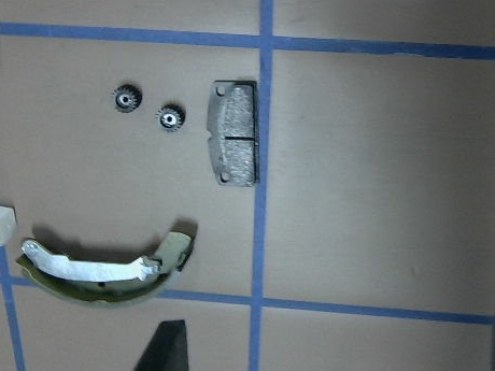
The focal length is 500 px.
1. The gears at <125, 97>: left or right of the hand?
Left
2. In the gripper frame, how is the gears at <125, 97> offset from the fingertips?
153 mm to the left; 71 mm up; 250 mm forward
